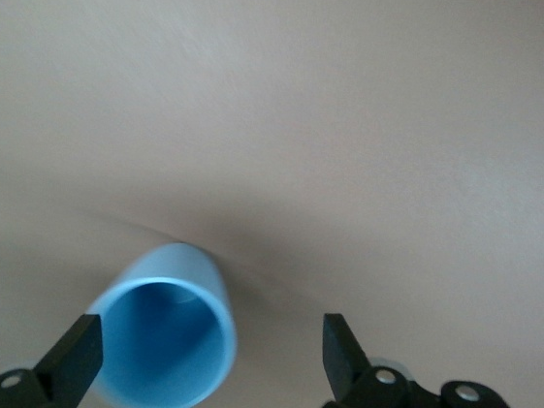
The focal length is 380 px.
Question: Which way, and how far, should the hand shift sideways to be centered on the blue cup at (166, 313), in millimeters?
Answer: left by 44 millimeters

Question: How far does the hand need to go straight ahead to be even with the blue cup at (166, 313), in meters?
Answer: 0.122 meters

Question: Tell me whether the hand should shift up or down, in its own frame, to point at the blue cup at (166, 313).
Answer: down

